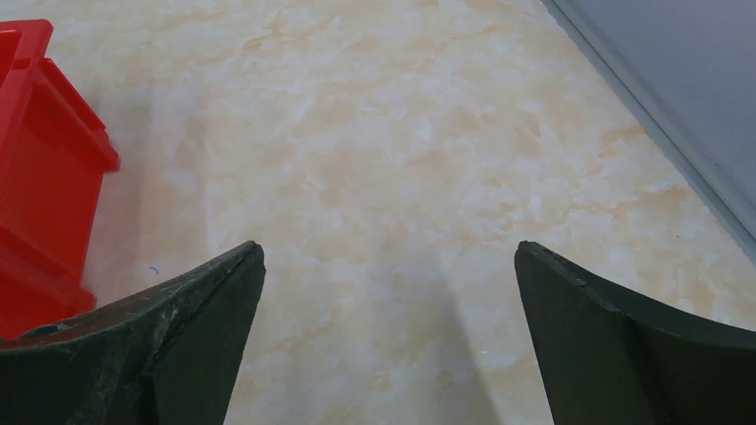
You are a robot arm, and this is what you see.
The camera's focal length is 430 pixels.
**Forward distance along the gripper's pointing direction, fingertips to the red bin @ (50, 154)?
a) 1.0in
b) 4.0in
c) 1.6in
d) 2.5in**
d

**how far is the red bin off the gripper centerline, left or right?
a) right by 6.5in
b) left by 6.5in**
b

